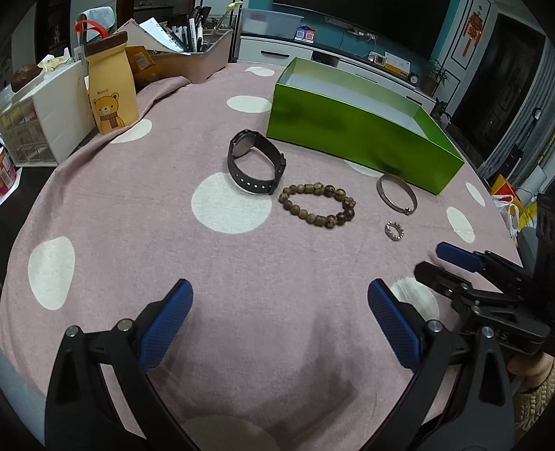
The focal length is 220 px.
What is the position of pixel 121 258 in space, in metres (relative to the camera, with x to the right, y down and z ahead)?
(-0.122, 0.027, 0.136)

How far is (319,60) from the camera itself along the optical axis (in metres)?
1.472

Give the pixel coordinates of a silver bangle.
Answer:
(396, 193)

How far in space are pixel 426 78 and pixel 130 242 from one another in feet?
9.117

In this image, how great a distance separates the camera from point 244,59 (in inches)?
54.93

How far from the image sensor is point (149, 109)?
0.843 feet

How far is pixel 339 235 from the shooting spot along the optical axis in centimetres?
19.0

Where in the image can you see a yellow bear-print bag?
[110, 88]

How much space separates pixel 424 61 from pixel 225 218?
2696 millimetres

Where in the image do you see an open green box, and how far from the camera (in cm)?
(357, 135), 22.9 cm

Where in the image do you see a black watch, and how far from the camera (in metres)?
(255, 165), 0.222 metres

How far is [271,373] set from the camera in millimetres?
117

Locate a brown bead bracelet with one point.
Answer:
(317,204)

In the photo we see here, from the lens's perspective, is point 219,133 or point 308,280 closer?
point 308,280

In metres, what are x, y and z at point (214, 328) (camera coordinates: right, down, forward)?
(-0.042, 0.068, 0.127)

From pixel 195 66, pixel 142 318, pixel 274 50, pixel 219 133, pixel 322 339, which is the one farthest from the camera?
pixel 274 50

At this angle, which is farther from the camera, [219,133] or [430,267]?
[219,133]

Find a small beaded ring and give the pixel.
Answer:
[394, 230]

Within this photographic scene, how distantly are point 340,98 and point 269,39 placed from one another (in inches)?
59.36

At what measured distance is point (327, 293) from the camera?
0.157 meters

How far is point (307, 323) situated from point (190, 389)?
0.093 metres

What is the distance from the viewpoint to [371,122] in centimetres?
20.9

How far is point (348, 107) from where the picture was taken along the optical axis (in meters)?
0.202
